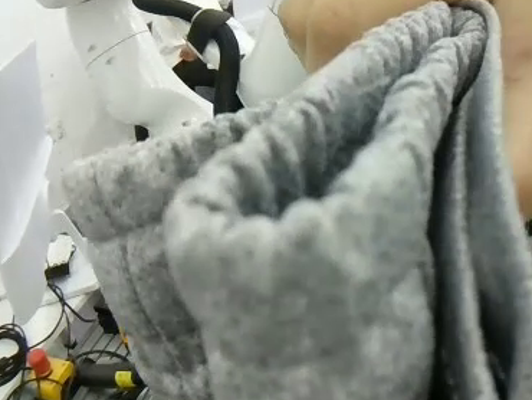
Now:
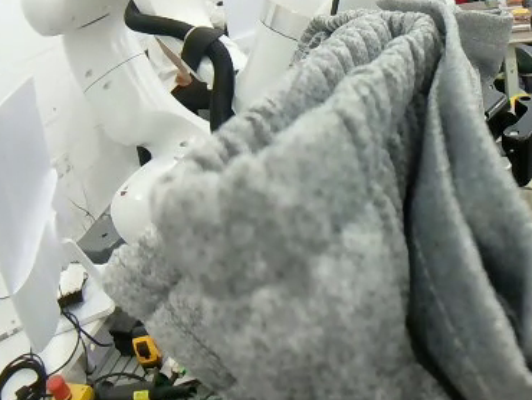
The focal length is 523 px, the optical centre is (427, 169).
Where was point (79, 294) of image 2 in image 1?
[66, 266]
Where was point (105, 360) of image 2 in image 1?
[88, 335]
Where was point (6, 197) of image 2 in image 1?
[0, 164]
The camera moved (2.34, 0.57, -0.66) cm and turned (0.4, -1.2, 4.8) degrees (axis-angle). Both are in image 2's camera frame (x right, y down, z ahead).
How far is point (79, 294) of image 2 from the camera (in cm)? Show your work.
In image 1: (66, 266)
Lens distortion: too large to triangulate
Depth by eye ≈ 91.3 cm
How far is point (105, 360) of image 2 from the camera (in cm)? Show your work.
In image 1: (88, 335)
Lens distortion: too large to triangulate
Depth by eye ≈ 81.8 cm
